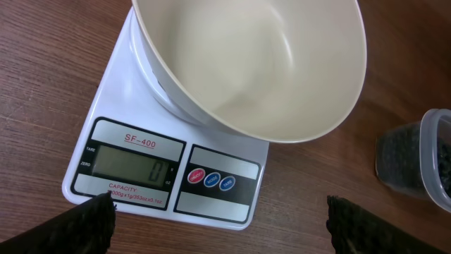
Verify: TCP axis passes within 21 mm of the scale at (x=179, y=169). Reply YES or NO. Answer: NO
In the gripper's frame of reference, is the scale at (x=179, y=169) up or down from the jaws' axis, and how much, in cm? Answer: down 3.8 cm
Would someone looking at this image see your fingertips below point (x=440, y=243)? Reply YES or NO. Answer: NO
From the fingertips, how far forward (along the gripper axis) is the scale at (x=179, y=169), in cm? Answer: around 7.8 cm
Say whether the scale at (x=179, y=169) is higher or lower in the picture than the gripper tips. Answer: higher
